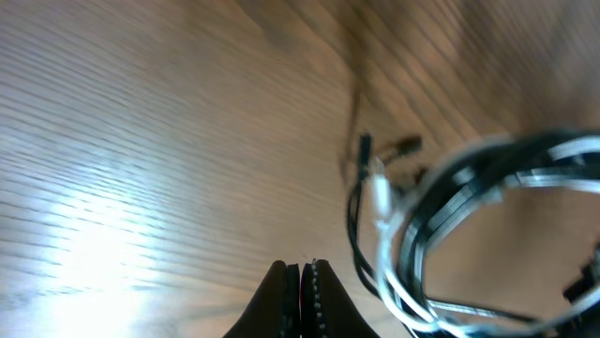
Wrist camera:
| farther from lens, the spot at (141, 316) or the spot at (120, 235) | The spot at (141, 316). |
| depth of the spot at (259, 211) | 0.22 metres. |
| depth offset the spot at (110, 232) relative to the spot at (256, 304) | 0.12 metres. |
| straight-line distance the spot at (373, 50) to the spot at (141, 316) | 0.25 metres. |
| distance camera to the spot at (92, 316) | 0.20 metres. |
| the spot at (373, 50) range from camera | 0.21 metres. |
